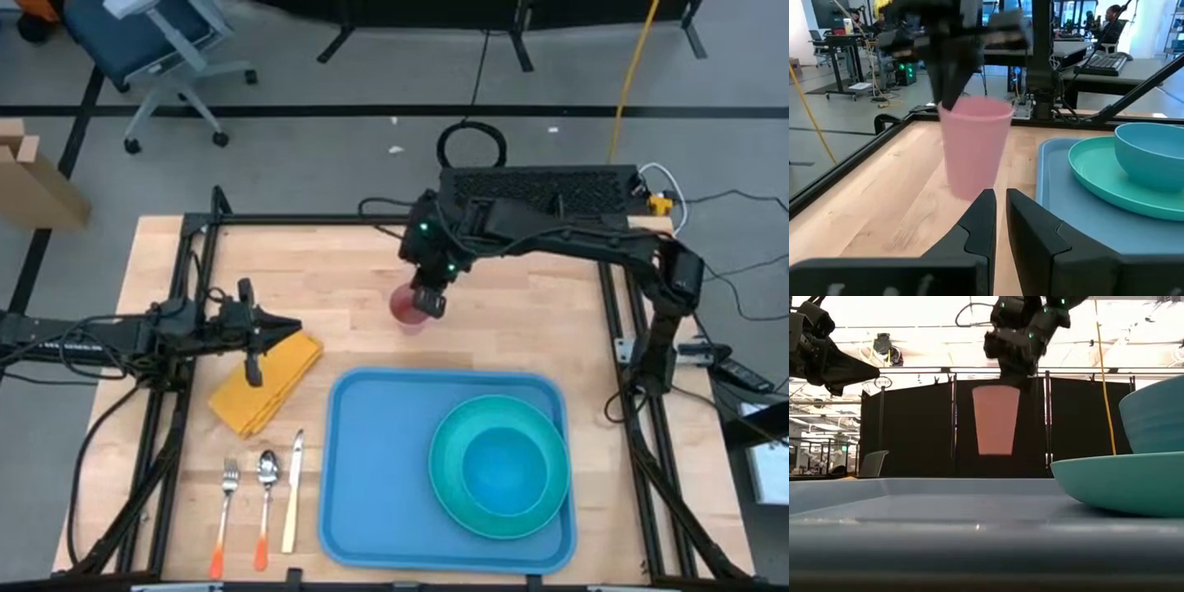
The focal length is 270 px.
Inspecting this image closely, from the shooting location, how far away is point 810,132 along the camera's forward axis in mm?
2769

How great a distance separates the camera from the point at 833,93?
3935mm

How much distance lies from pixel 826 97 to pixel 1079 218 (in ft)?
14.624

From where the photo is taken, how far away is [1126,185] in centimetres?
44.7

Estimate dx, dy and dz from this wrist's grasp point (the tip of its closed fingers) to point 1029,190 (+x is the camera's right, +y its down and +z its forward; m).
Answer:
(0.065, 0.050, 0.338)

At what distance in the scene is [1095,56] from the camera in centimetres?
119.5

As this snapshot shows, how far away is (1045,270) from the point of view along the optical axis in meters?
0.065

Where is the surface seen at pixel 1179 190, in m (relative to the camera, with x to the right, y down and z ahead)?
(0.293, 0.065, 0.417)

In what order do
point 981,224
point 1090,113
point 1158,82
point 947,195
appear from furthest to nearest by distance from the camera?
point 1090,113
point 1158,82
point 947,195
point 981,224

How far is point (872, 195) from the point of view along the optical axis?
427 mm

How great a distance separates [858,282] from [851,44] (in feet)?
14.072

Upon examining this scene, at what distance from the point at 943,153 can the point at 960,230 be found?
506mm

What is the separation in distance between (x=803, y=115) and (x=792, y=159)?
4.315 ft

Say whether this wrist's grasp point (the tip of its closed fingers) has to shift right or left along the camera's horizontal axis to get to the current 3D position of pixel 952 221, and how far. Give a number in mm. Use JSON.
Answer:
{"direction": "left", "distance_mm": 53}

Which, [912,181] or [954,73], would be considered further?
[912,181]

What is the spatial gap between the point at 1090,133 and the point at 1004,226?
40.9 centimetres

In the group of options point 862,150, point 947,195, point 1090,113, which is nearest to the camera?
point 947,195

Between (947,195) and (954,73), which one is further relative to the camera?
(947,195)

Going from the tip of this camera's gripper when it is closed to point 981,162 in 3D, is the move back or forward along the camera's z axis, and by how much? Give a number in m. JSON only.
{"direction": "forward", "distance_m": 0.195}

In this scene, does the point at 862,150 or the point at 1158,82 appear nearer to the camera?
the point at 862,150

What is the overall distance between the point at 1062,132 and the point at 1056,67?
0.157 m

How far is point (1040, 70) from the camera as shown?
0.640m

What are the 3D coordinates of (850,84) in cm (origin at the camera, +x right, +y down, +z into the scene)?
(-218.0, -100.7, 414.2)

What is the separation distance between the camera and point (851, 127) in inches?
111.32

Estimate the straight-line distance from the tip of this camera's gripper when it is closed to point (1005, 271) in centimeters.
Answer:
22.9

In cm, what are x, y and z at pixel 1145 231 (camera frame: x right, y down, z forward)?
(21.1, 11.1, 36.1)

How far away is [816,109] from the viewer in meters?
3.414
